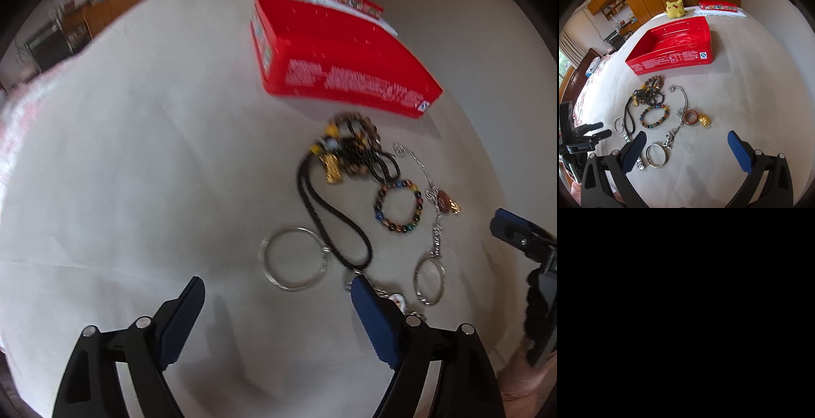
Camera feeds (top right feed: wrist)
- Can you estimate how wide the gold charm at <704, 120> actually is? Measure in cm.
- Approx. 1.8 centimeters
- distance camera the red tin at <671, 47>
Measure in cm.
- Approx. 19.1 centimeters
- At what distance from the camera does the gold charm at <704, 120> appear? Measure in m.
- Approx. 0.172 meters
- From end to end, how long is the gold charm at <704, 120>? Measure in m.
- Approx. 0.029 meters
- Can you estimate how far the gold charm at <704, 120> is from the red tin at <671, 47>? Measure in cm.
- Approx. 16.9 centimeters
